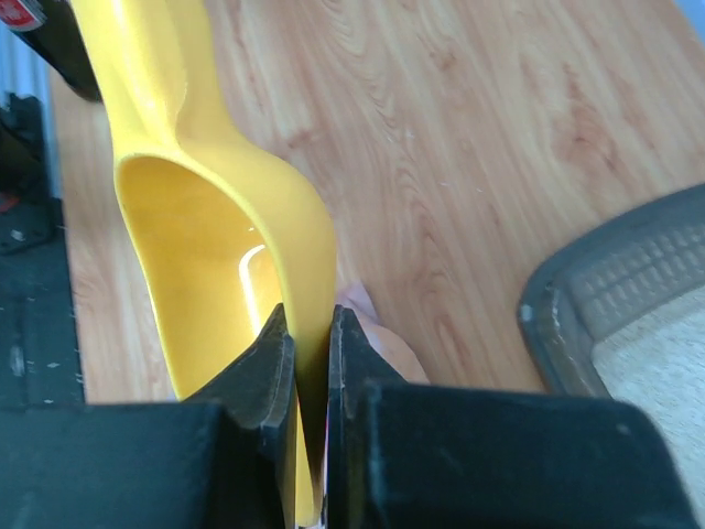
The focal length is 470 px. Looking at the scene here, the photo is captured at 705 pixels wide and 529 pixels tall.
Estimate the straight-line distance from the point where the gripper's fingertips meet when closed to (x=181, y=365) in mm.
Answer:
39

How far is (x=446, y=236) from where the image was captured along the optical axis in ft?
1.56

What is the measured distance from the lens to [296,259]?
0.349 ft

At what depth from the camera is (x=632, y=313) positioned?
37.7cm

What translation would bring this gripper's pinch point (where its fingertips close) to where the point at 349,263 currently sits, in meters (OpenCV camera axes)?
(0.015, -0.018, 0.326)

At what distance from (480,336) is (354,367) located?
375 millimetres

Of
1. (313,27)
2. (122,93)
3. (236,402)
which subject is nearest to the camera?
(236,402)

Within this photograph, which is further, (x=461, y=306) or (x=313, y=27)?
(x=313, y=27)

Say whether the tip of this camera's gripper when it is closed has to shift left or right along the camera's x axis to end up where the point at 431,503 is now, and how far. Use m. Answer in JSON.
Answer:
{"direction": "right", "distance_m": 0.024}

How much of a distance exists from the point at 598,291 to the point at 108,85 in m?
0.37

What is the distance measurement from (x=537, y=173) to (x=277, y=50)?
1.058 ft

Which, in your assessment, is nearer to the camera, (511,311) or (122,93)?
(122,93)

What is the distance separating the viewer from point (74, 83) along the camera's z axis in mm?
518

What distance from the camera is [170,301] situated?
0.474 ft

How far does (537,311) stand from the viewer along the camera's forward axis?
0.38 m

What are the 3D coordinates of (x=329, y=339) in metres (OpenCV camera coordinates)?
(-0.006, 0.019, 0.117)

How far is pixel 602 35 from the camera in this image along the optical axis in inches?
20.55

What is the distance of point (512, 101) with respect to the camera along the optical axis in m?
0.51

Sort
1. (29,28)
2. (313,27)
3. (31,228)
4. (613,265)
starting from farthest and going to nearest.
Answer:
(313,27) > (31,228) > (29,28) > (613,265)

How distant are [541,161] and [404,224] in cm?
15.0

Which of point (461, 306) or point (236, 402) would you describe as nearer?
point (236, 402)

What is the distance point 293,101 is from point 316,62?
0.06 metres

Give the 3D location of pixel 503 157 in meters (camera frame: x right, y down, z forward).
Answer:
(0.153, -0.109, 0.493)

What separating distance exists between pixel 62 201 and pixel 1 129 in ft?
0.31

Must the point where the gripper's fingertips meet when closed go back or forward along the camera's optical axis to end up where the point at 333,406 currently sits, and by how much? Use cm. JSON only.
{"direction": "back", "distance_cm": 5.8}

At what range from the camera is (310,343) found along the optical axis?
11.1cm

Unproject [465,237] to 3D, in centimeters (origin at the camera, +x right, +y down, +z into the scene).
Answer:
(10.9, -2.6, 47.4)
